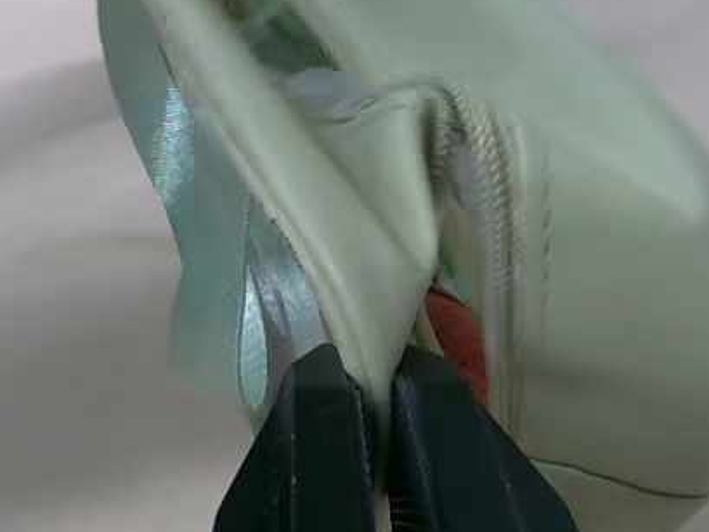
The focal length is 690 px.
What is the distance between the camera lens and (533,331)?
10.4 cm

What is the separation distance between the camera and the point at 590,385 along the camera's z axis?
107 mm

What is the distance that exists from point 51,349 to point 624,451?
0.212 m

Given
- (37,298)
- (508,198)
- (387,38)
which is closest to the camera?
(508,198)

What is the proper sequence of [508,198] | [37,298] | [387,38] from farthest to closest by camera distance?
[37,298]
[387,38]
[508,198]

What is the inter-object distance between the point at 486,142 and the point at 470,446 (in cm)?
4.3

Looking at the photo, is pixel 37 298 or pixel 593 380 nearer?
pixel 593 380

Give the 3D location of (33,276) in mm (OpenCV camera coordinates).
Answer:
(-135, 4, 276)

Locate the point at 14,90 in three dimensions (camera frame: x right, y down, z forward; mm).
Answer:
(-187, -97, 362)

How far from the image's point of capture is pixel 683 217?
0.341ft

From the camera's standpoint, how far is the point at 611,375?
0.349 feet

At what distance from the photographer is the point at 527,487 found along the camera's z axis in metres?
0.069

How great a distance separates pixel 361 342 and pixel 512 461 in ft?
0.072

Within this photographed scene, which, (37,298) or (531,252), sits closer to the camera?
(531,252)

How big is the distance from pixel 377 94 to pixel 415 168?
0.73 inches

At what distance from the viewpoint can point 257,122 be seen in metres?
0.096

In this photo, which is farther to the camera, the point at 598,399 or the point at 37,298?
the point at 37,298

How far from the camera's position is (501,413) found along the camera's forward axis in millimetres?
105

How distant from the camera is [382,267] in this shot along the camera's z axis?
87mm

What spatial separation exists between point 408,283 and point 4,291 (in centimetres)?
24.0

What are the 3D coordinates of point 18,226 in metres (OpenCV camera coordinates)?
(-0.152, -0.018, 0.296)

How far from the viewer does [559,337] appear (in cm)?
10.4
